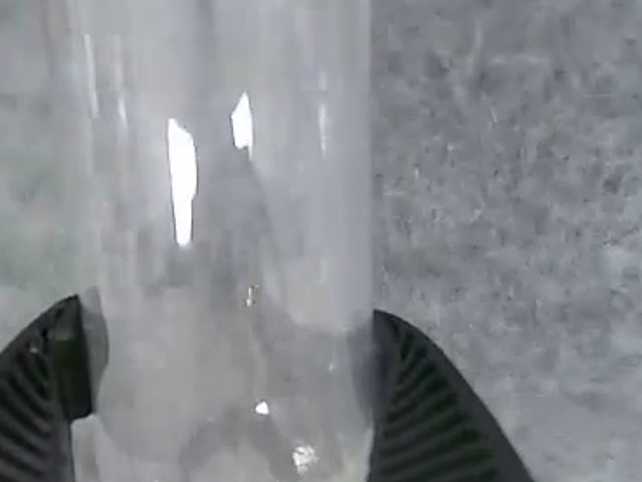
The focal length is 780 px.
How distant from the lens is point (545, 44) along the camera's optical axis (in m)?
0.221

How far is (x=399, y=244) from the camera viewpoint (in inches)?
8.84

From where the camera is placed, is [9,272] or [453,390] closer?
[453,390]

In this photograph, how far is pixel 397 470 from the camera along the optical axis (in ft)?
0.320

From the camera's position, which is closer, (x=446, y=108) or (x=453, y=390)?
(x=453, y=390)

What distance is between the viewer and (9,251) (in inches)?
8.29

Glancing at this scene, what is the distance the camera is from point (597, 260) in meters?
0.233

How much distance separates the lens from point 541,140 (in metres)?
0.226

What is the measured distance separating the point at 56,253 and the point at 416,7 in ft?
0.393

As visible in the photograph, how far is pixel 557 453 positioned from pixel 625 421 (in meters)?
0.022

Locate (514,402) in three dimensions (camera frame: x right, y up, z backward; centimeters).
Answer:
(5.6, -4.7, -23.7)

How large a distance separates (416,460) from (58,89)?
5.95 inches

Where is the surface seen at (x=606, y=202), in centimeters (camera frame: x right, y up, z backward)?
(8.1, 1.1, -23.1)

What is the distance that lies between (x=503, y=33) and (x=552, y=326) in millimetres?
85

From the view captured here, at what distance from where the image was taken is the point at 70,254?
21.2 cm

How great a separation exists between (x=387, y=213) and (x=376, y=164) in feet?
0.046

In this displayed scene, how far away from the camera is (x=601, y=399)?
9.46 inches

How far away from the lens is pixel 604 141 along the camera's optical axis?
0.748ft

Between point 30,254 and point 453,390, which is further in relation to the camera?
point 30,254

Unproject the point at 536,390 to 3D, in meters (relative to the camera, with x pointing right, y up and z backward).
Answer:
(0.063, -0.043, -0.237)

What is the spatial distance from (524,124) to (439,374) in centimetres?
12.9
